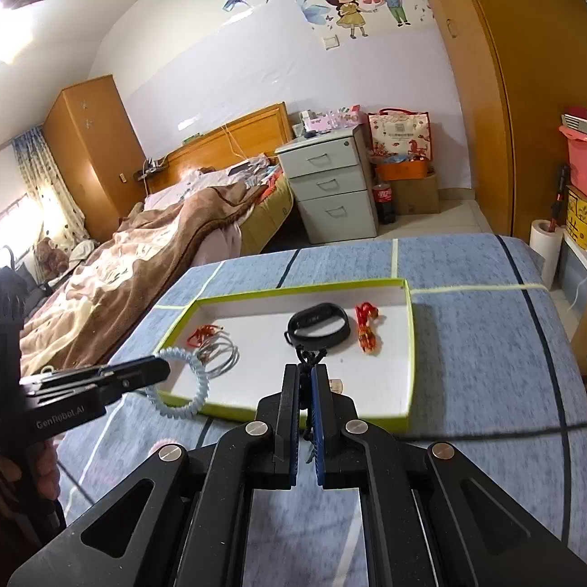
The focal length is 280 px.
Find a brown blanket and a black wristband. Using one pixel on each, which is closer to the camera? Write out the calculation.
Brown blanket: at (90, 314), depth ≈ 65.7 cm
Black wristband: at (320, 312), depth ≈ 29.5 cm
Depths: 29.5 < 65.7
Closer: black wristband
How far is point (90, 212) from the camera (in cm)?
195.8
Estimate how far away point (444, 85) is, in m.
1.055
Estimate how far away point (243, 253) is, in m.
1.055
